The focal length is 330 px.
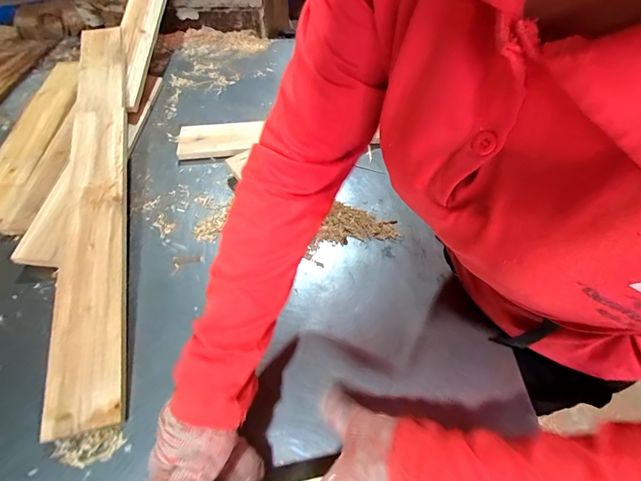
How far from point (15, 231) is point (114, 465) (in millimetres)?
392

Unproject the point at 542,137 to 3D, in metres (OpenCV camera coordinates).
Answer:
(0.108, -0.050, 0.160)

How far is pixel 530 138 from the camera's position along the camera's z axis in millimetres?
165

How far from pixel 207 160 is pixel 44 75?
0.53 metres

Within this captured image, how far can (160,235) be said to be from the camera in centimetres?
51.3

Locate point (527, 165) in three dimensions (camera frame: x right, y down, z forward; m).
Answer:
(0.106, -0.038, 0.168)

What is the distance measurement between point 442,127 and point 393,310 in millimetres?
307

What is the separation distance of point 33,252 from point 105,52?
454 millimetres

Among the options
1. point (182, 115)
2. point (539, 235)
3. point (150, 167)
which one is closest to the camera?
point (539, 235)

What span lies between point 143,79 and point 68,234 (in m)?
0.39

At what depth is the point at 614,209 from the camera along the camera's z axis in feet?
0.45

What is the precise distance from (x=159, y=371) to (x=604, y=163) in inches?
18.05

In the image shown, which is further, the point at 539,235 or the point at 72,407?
the point at 72,407

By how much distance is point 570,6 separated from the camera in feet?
0.44

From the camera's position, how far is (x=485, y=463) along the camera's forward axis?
20.8 centimetres

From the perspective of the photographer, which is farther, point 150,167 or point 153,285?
point 150,167

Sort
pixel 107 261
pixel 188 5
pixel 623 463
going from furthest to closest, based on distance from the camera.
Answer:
pixel 188 5
pixel 107 261
pixel 623 463

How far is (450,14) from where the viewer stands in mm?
165

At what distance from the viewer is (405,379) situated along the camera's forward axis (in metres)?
0.39

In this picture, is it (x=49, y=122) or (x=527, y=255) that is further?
(x=49, y=122)

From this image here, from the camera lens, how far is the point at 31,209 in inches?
21.04

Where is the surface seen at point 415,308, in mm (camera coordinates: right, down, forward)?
(130, 94, 452)

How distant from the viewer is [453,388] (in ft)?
1.28
